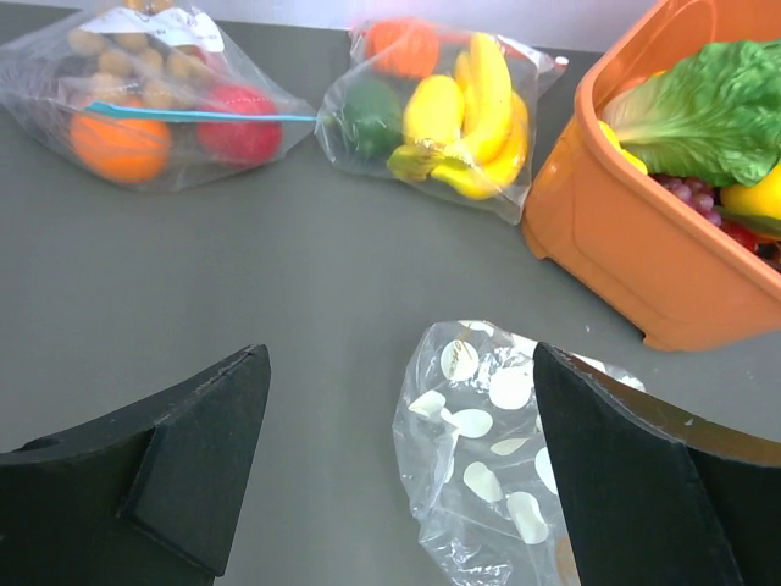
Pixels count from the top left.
1. If the gripper were to line up with the bag near <432, 110>, would it shift left or right? Reply in plain English.
To center on the bag near <432, 110>, the arm must translate right.
2. In this wrist-cam shot, is the red fruit near <237, 143> right of the fingers? True or false?
False
3. Checking: how far is the red fruit near <237, 143> from my camera right now? Reply in plain English.
The range from the camera to the red fruit near <237, 143> is 0.426 m.
4. In gripper-forward terms, how far away is the bag near <432, 110> from the tips? Reply in plain English.
For the fingertips to be even with the bag near <432, 110>, the arm must advance 0.372 m.
